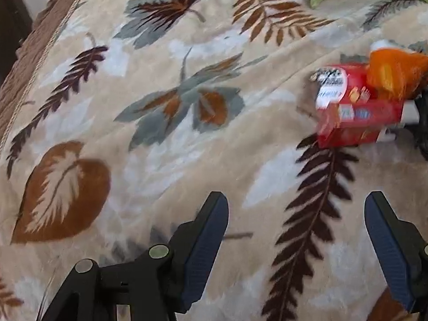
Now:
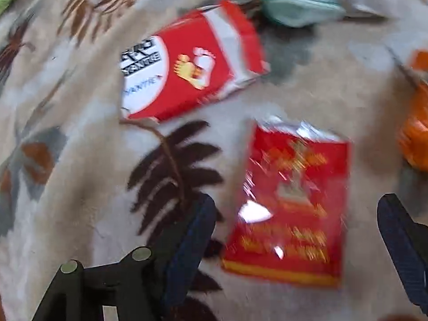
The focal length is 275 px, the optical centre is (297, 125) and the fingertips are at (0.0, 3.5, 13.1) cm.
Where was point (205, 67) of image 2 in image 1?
[364, 99]
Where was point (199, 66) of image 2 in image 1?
[361, 97]
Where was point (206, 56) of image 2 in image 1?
[366, 93]
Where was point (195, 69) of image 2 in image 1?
[359, 98]
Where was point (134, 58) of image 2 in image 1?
[329, 76]
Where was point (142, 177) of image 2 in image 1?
[308, 145]
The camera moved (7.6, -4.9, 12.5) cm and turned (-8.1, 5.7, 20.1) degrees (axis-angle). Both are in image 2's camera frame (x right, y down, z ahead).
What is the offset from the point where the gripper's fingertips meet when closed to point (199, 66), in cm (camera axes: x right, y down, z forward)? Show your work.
Match in image 1: (361, 97)
Lens distortion: too large to triangulate
Estimated depth: about 15.1 cm
Right of the camera: about -5.7 cm
Down from the camera: about -3.5 cm
From the fingertips = (right, down, depth) - fingertips = (-5.7, -3.5, 15.1) - (0.0, 3.5, 13.1) = (-5.7, -7.0, 2.0) cm
If I closed now, would that point be between the fingertips? no
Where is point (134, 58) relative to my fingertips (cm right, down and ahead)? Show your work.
Match in image 1: (329, 76)
Lens distortion: too large to triangulate
Estimated depth: about 13.9 cm
Right of the camera: about -9.7 cm
Down from the camera: about -4.0 cm
From the fingertips = (right, down, depth) - fingertips = (-9.7, -4.0, 13.9) - (0.0, 3.5, 13.1) = (-9.7, -7.5, 0.8) cm
If I closed now, would that point be between the fingertips? no
